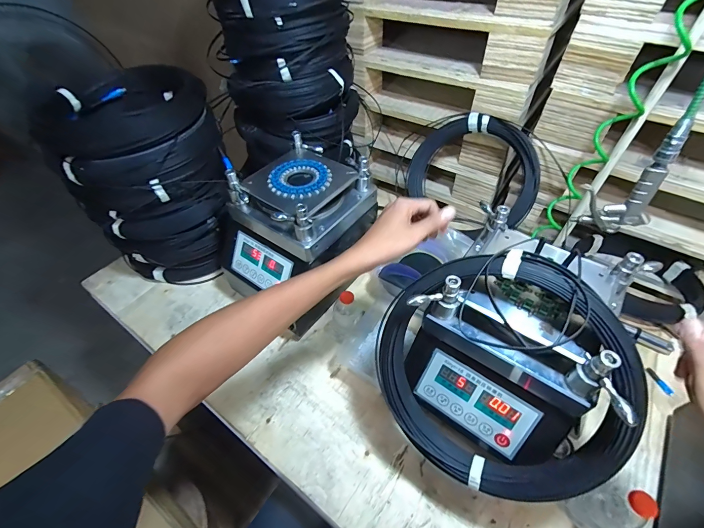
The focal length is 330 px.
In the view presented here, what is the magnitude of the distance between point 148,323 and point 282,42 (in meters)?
0.709

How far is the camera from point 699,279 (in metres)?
0.712

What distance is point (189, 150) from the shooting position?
2.050 ft

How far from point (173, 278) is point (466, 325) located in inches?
26.68

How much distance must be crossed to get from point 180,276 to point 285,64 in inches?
21.58

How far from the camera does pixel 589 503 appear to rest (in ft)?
1.566

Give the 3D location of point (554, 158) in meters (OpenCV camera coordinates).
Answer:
(0.474, -0.245, 0.763)

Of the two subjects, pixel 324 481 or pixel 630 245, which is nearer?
pixel 324 481

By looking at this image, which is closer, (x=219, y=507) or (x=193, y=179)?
(x=193, y=179)

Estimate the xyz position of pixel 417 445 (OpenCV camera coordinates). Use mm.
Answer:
(91, 251, 452)

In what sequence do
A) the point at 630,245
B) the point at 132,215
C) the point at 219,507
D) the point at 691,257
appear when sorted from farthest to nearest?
the point at 219,507, the point at 630,245, the point at 691,257, the point at 132,215

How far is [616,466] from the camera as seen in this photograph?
35.8 cm

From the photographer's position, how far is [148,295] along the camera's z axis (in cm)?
76.6

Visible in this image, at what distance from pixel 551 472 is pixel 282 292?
0.390 metres

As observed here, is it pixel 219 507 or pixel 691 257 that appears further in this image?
pixel 219 507

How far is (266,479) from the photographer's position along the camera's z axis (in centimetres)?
96.4

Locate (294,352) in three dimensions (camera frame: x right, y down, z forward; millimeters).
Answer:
(-118, 182, 674)

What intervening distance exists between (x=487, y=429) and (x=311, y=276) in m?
0.328

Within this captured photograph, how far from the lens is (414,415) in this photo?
18.69 inches

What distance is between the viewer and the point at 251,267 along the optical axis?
655 millimetres

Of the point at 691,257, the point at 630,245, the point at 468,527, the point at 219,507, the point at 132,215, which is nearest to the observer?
the point at 468,527

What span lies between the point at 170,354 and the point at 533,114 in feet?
3.279

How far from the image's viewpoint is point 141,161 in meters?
0.570
